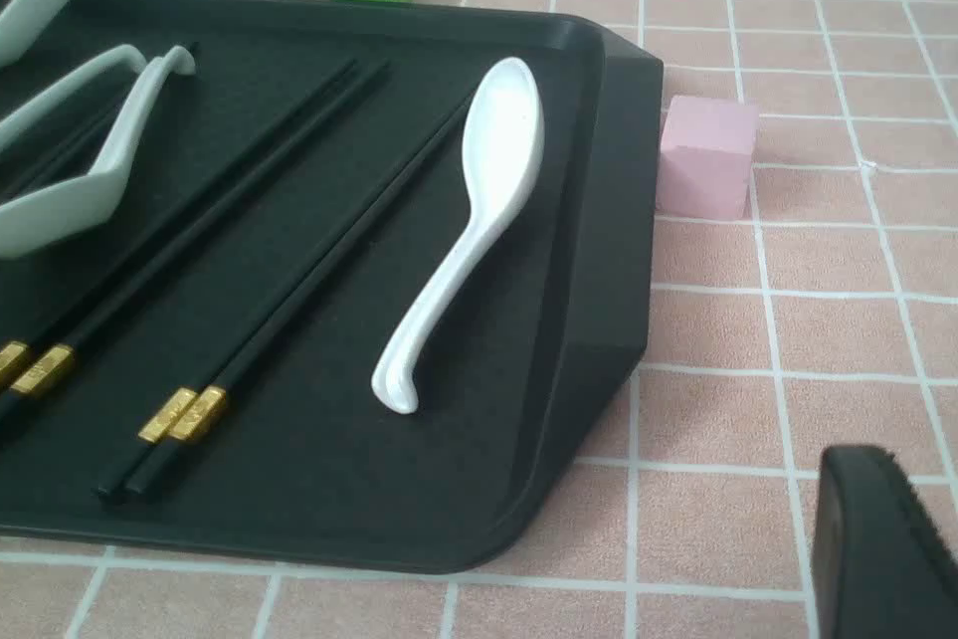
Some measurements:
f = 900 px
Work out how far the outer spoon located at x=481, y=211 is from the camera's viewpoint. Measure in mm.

344

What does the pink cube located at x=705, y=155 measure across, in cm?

3.6

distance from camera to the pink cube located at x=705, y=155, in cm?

35.1

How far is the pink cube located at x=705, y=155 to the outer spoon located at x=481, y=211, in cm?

8.9

